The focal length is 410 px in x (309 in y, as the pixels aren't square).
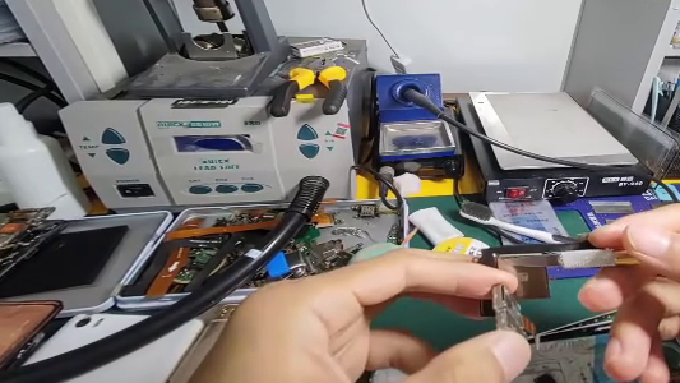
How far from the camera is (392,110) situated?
0.416 m

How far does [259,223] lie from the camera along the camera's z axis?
0.395 m

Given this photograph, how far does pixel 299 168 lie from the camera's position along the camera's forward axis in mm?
355

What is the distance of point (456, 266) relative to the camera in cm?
16.5

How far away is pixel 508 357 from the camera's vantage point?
13.9 cm

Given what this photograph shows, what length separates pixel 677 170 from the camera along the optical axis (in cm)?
35.3

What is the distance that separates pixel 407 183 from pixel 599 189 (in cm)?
18.2

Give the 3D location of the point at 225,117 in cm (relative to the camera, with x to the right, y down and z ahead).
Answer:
(-8.1, -7.2, 32.6)

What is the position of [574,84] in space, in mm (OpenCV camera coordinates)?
(322, -188, 494)

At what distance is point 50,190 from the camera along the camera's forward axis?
1.351ft

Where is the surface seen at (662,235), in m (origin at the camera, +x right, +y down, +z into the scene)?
(0.115, 0.025, 0.134)

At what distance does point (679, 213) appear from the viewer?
151 mm

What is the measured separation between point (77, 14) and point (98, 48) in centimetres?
3.9

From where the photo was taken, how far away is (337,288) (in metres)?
0.158
